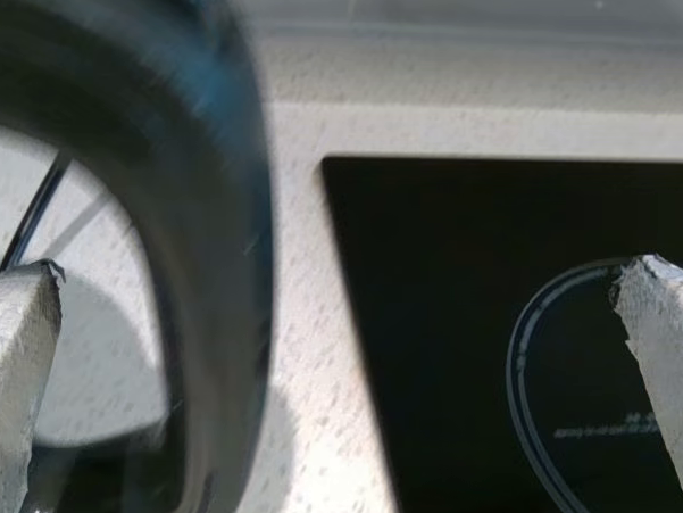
* **depth to pixel [388, 377] (inches):** 12.9
* **pixel [477, 365]/pixel [559, 127] closer to camera:** pixel [477, 365]
* **shallower of pixel [551, 395] and pixel [280, 27]:** pixel [551, 395]
* **straight-line distance pixel [551, 395] to pixel [388, 377] (inches):** 3.0
* **pixel [5, 321] distance to camera (inches):** 3.8
* **camera range to pixel [498, 112] (inches):** 19.0
